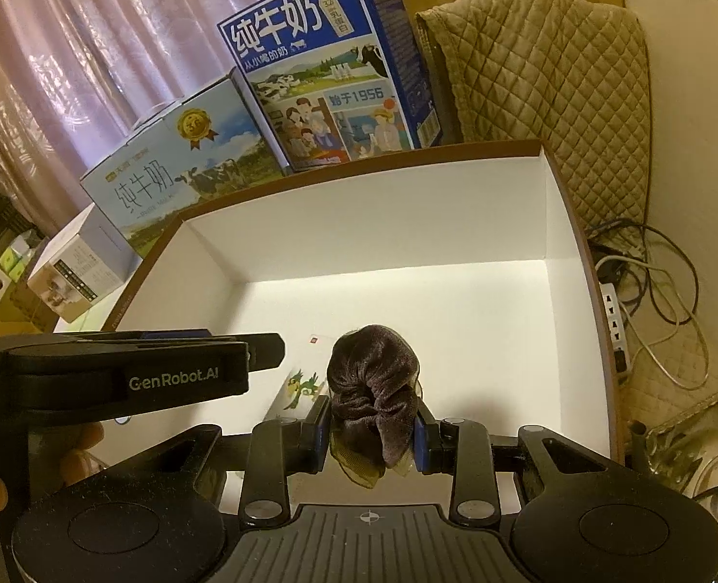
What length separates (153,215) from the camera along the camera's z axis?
0.482m

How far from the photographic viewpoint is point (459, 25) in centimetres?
39.0

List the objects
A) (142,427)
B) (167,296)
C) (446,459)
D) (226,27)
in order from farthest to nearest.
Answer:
(226,27), (167,296), (142,427), (446,459)

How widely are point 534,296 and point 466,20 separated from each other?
1.331 ft

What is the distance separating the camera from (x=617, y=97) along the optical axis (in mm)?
444

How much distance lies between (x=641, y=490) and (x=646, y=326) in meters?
0.657

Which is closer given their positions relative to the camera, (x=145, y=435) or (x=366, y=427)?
(x=366, y=427)

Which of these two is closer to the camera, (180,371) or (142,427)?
(180,371)

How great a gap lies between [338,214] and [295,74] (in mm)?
252

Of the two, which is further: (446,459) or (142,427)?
(142,427)

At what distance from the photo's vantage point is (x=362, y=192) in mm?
278

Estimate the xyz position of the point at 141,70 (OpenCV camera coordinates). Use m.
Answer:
(-0.836, -0.870, 1.016)

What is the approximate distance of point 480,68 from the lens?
43.9 cm

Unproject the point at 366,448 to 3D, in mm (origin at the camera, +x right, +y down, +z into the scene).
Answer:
(2, 53, 115)

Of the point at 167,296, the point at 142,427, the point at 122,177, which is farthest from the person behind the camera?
the point at 122,177

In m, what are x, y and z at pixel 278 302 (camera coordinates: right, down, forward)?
(-0.083, 0.011, 0.369)

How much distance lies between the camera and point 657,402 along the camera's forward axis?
41.7cm

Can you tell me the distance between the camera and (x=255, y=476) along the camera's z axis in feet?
0.217

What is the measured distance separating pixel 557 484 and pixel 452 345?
0.215 metres

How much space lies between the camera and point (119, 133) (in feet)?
3.883

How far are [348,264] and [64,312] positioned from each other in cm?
59.9

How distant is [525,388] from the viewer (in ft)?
0.737

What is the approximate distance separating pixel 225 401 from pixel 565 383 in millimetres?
281
